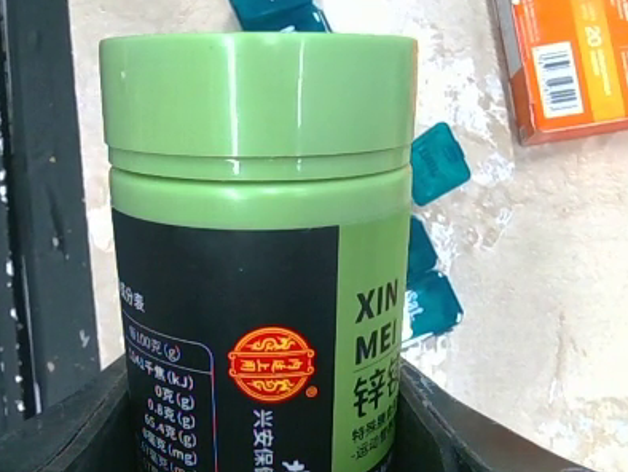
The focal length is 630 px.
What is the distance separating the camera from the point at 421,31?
0.340 metres

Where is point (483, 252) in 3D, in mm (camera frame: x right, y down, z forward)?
(85, 9, 324)

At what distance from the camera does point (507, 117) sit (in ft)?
1.096

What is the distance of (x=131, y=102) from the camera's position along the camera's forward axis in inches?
3.34

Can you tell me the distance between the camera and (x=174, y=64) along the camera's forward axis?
8.0 cm

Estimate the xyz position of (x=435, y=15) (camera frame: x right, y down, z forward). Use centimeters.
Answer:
(6.3, -11.5, 34.2)

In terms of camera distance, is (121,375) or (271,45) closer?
(271,45)

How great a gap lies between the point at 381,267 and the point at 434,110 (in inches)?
10.07

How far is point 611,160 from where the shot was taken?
33.2 centimetres

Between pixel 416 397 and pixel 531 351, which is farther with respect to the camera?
pixel 531 351

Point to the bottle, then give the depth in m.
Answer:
[260, 372], 0.089 m

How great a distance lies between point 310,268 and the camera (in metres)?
0.086

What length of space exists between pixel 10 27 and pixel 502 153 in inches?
10.64

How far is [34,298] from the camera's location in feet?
1.040

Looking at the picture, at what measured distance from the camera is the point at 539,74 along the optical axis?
312 mm

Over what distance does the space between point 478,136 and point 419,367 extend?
0.401 ft

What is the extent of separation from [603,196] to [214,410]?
29.1cm

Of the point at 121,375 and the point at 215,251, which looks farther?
the point at 121,375
